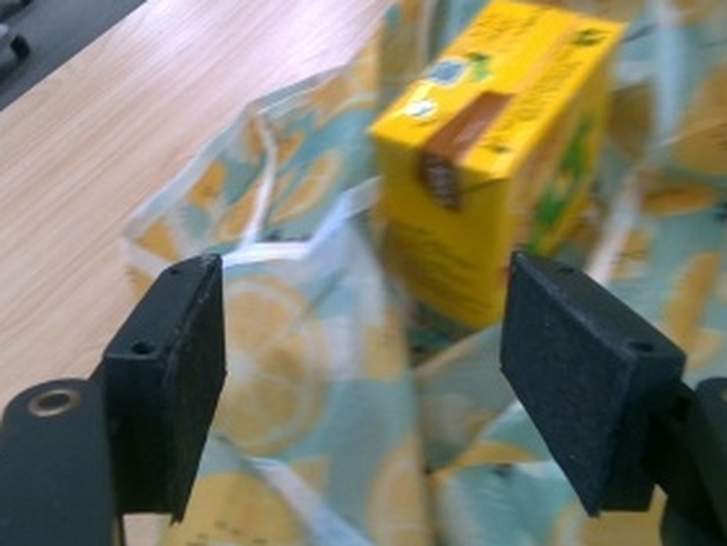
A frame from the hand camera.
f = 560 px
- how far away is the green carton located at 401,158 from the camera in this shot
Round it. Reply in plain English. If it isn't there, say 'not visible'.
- not visible
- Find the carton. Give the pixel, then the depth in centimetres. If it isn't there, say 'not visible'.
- 490,148, 14 cm
